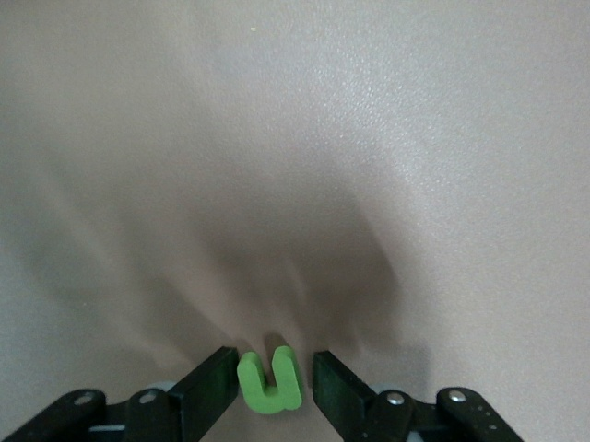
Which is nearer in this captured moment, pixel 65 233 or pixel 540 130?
pixel 540 130

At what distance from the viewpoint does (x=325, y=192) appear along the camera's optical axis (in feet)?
0.445

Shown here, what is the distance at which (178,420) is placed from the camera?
93 mm

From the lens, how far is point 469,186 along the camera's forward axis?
0.131 metres

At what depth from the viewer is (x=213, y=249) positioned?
0.142 meters

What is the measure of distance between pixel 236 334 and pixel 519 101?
13.8 centimetres

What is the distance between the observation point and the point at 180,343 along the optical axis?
5.89 inches

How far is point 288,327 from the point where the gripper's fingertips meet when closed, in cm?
2.9

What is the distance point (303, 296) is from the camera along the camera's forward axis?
5.60 inches

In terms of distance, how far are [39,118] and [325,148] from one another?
0.114m

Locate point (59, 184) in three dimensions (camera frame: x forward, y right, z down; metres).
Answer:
(0.143, -0.096, -0.016)

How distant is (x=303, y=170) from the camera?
13.5 cm

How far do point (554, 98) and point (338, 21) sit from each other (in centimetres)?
8.0

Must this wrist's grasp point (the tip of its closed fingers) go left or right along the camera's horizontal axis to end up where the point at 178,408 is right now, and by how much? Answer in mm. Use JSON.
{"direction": "left", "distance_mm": 25}

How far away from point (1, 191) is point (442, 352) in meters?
0.191

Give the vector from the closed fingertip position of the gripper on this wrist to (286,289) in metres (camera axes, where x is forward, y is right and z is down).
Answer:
(-0.022, 0.006, -0.037)

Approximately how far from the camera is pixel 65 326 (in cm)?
15.3

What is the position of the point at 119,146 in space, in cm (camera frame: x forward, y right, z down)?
(13.9, -7.0, -3.1)

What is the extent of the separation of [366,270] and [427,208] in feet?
0.107

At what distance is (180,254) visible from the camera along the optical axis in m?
0.144

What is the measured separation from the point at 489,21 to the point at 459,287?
0.096 m

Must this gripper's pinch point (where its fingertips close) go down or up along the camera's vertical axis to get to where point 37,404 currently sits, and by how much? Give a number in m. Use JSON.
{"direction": "down", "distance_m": 0.019}

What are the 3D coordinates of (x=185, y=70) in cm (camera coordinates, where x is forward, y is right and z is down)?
(13.3, -4.2, -5.8)
